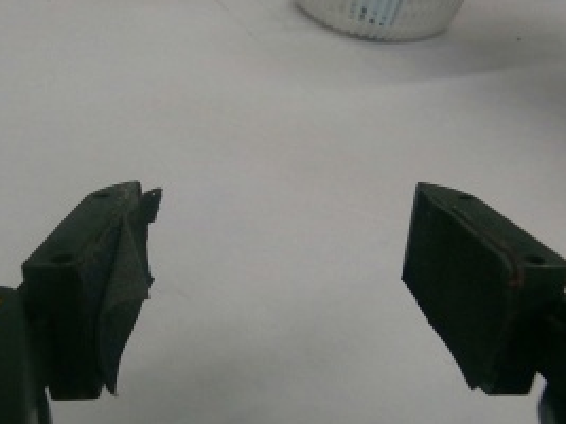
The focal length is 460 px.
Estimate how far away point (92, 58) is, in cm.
25.5
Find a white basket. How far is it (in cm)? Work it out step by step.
Position in the image: (374, 15)
Endpoints: (312, 15), (452, 15)
Apparent size = 452 - 312 = 140 px
Physical size ≈ 9.9 cm
Depth = focal length × physical size / apparent size = 460 × 9.9 / 140 = 32.5 cm
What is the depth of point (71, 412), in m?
0.131
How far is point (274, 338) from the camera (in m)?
0.156
